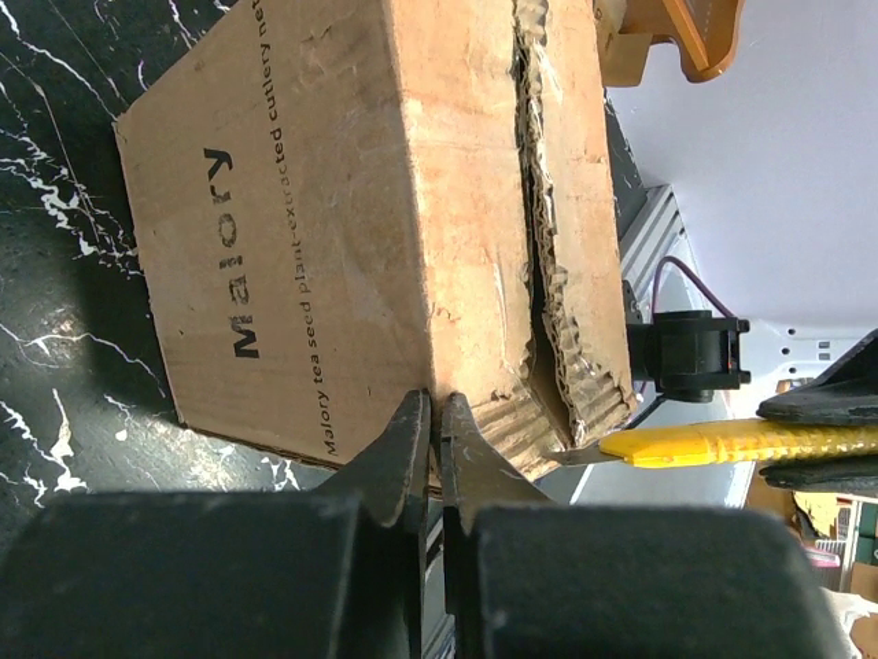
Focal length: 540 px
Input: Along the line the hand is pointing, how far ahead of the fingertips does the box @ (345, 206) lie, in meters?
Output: Looks like 0.039 meters.
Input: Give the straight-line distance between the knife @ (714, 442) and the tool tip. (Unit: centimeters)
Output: 8.2 centimeters in a straight line.
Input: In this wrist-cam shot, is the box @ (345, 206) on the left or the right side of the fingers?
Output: Left, judging by the image.
